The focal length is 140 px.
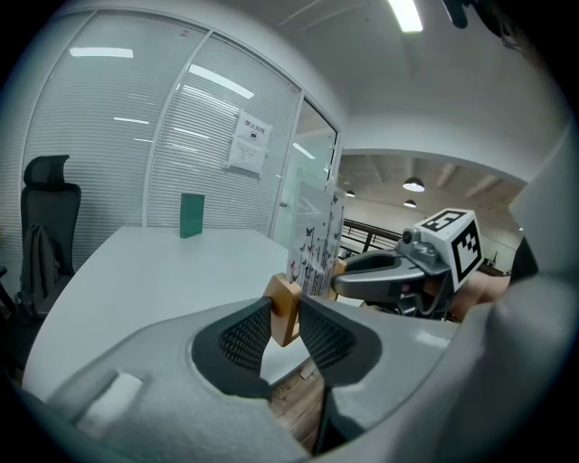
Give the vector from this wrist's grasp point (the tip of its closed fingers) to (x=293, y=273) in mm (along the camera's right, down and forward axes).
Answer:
(-3, -17, 1)

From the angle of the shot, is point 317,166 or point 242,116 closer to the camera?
point 242,116

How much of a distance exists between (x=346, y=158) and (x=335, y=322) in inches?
207.24

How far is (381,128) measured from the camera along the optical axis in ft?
5.045

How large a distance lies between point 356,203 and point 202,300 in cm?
653.4

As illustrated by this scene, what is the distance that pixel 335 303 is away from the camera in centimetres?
9.1

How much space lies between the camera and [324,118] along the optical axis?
5.274 ft

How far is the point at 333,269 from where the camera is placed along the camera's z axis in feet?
0.469

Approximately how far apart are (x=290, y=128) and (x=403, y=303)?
1.633m

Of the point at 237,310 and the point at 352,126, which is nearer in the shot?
the point at 237,310

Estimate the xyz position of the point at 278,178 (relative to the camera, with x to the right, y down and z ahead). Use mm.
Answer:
(-98, -524, 1338)

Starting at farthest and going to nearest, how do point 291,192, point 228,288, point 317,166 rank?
point 317,166 → point 291,192 → point 228,288

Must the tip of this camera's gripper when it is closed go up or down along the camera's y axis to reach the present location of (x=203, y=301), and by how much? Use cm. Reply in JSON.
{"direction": "down", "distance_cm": 14.9}

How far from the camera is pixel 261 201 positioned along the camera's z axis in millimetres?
1275

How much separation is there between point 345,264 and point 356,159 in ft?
16.831

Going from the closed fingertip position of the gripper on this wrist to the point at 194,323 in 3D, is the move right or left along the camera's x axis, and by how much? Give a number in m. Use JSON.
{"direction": "left", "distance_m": 0.062}

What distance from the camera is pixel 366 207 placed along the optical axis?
5.446 metres

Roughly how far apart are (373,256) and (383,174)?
5.516m

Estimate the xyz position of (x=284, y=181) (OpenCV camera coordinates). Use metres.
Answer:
(-0.035, -0.521, 1.410)

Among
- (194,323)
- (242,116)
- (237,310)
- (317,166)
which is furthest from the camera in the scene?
(317,166)

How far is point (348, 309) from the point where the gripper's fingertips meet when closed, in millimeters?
45

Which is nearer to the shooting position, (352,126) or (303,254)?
(303,254)

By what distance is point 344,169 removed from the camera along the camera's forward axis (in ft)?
15.593

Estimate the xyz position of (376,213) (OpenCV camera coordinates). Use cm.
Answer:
(376.4, -68.6, 517.8)

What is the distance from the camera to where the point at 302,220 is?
0.110 metres

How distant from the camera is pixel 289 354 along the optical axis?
23.7 centimetres

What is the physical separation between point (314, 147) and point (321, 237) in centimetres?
199.5
